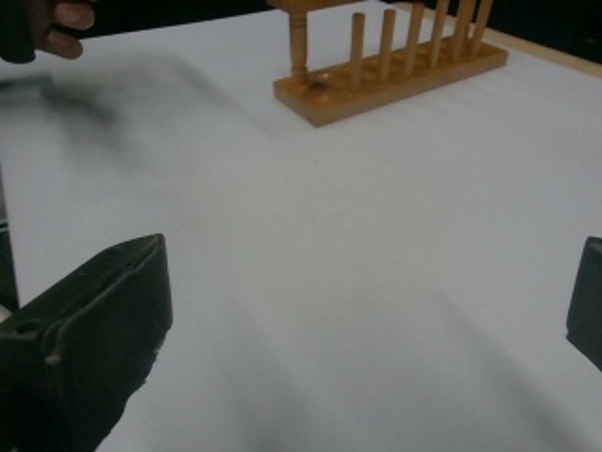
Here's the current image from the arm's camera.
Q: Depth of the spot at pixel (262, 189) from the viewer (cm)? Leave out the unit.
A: 26.5
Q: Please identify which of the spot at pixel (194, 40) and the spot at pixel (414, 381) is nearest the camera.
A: spot at pixel (414, 381)
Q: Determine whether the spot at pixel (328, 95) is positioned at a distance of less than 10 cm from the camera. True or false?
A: False
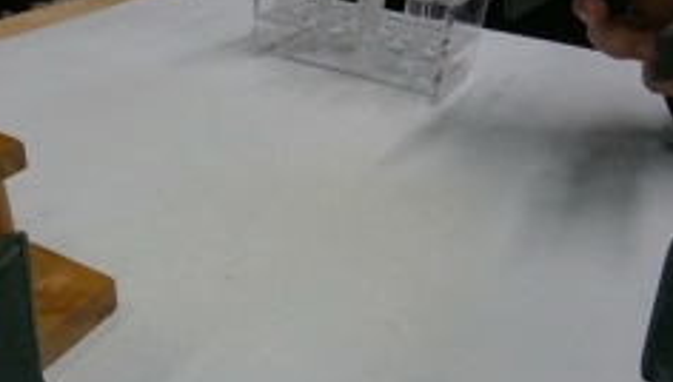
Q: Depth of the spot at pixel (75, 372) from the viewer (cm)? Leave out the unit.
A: 20.4
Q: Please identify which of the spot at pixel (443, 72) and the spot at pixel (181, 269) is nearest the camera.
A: spot at pixel (181, 269)
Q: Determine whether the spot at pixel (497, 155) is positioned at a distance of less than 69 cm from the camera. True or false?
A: True
